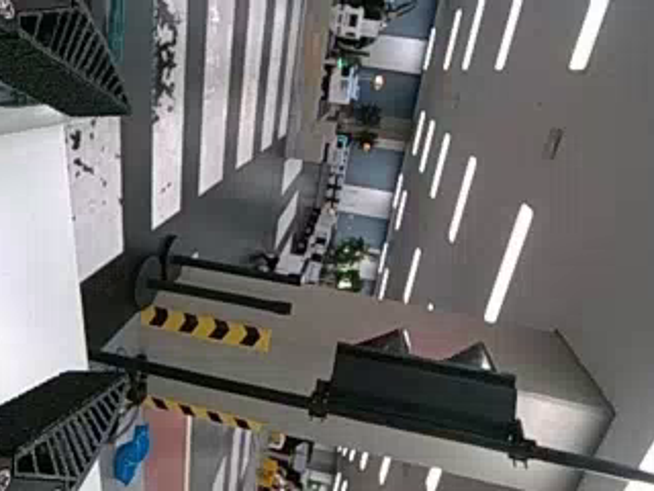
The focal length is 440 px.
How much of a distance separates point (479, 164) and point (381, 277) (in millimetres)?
8229

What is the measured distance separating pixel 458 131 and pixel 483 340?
216.41 inches

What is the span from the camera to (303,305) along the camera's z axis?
2964mm

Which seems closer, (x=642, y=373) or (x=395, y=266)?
(x=642, y=373)

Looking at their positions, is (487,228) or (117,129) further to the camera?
(487,228)

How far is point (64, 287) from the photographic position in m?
0.593

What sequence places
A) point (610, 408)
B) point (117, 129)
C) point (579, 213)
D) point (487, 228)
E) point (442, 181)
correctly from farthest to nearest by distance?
point (442, 181) > point (487, 228) > point (579, 213) > point (610, 408) > point (117, 129)

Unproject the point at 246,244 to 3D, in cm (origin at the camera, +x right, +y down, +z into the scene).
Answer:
(-94.8, -1.2, 511.4)

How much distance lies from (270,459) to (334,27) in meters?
9.415

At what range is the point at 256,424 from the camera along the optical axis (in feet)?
9.108

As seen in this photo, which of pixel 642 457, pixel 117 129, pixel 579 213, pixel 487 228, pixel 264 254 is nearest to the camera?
pixel 117 129

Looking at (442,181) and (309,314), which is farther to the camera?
(442,181)

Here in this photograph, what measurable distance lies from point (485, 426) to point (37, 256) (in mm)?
1729

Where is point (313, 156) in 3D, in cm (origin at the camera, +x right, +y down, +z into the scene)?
(-21.6, -135.0, 672.1)

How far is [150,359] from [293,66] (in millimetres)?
4457

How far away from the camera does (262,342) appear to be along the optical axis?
2.569 meters

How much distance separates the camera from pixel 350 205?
16.147m

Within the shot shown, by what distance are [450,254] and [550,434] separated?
4227 millimetres

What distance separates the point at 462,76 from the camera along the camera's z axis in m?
8.126

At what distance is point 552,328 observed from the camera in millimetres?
3299

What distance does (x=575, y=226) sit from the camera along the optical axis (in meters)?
3.252

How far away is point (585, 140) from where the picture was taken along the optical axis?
10.944 ft

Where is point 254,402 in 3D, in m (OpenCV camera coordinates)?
(-0.455, 0.973, 2.728)
